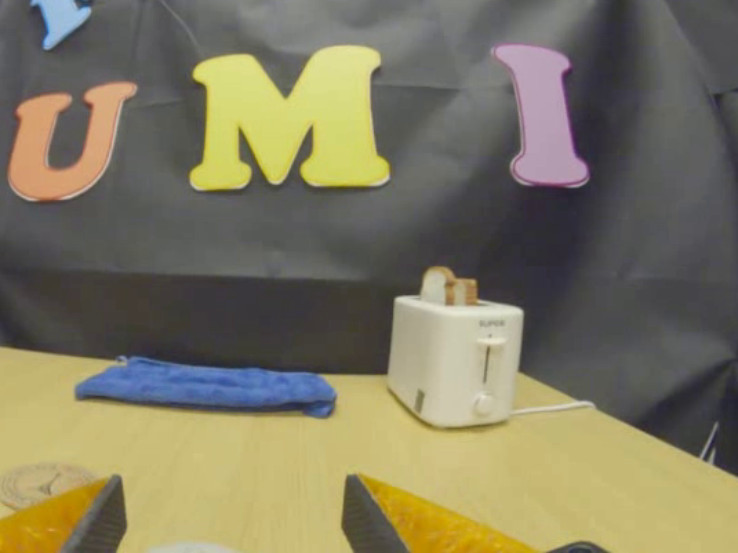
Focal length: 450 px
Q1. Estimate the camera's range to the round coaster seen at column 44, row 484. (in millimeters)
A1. 242 millimeters

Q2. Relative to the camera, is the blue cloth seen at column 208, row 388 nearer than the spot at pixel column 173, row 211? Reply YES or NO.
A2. YES

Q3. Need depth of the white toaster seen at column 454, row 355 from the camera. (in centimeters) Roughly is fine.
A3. 50 centimeters

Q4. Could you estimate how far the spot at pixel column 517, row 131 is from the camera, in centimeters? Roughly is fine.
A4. 71 centimeters

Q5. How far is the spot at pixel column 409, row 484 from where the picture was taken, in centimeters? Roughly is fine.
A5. 36 centimeters

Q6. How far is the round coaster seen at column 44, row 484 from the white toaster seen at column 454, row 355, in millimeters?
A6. 447 millimeters

